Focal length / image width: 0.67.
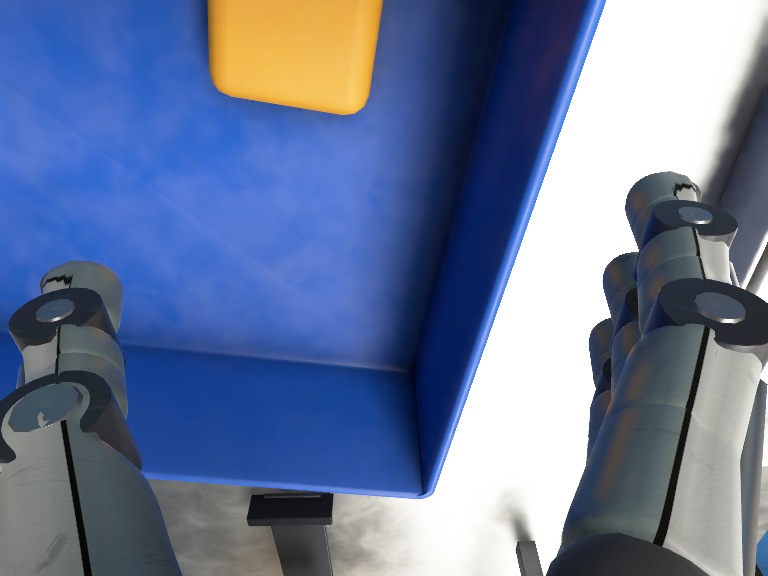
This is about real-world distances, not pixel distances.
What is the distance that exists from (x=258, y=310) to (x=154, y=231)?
0.11m

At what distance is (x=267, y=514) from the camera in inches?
23.98

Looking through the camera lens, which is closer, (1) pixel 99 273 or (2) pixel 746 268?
(1) pixel 99 273

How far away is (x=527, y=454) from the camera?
591mm

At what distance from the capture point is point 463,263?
35.5cm

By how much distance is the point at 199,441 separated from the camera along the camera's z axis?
0.40 meters

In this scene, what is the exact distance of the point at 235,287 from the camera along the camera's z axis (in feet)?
1.45

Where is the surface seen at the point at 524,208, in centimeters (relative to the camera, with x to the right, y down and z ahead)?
(6.9, -3.9, 25.5)

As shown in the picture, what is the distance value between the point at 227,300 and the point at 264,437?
0.12m

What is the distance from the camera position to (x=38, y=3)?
1.042 ft

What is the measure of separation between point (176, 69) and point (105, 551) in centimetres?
34.5

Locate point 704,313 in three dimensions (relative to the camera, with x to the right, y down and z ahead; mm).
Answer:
(41, 3, 67)

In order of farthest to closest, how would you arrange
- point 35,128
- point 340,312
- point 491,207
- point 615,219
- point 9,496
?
point 340,312
point 615,219
point 35,128
point 491,207
point 9,496

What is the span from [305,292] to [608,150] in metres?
0.26

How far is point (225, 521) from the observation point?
2.177ft

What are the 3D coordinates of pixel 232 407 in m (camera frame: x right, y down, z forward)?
(-0.127, 0.100, 0.435)

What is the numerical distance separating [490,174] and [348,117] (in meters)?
0.11

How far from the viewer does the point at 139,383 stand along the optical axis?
1.446ft

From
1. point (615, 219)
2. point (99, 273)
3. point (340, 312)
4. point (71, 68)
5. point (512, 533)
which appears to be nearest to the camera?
point (99, 273)

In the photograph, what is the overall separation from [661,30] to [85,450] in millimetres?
394

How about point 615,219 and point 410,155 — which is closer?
point 410,155

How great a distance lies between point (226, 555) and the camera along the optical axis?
2.336 feet

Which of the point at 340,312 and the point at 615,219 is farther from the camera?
the point at 340,312
